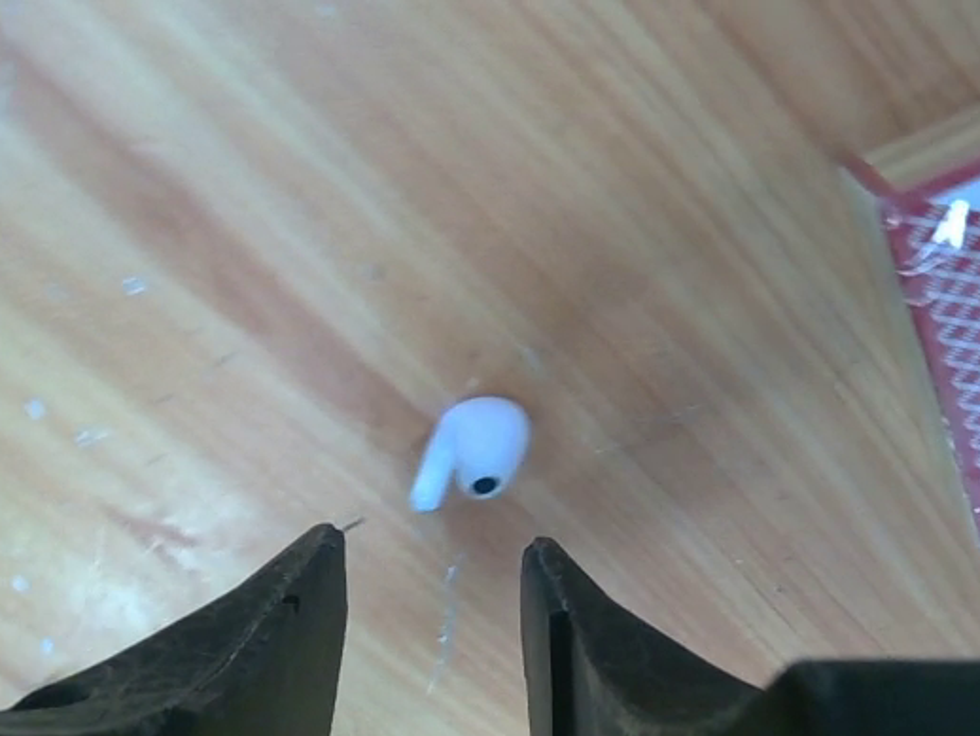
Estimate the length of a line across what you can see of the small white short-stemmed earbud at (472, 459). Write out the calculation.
Actual size ≈ 1.9 cm
Edges: (427, 443), (515, 474)
Apparent size = sqrt((515 - 427)^2 + (474 - 443)^2) = 93 px
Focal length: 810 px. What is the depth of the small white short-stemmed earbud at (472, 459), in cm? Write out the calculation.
Depth = focal length * actual size / apparent size = 810 * 1.9 / 93 = 16.5 cm
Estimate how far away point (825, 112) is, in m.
0.120
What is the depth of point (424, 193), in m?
0.134
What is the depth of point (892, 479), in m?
0.152
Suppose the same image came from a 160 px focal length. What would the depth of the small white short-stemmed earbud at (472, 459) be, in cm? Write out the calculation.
Depth = focal length * actual size / apparent size = 160 * 1.9 / 93 = 3.3 cm
